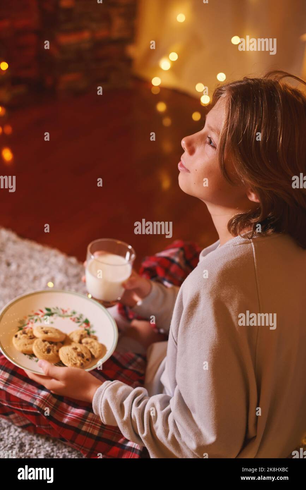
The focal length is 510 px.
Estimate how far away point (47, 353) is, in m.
1.138
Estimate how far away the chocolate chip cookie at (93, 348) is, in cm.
117.4
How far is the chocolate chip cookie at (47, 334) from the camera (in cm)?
117.4
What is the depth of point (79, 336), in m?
1.203
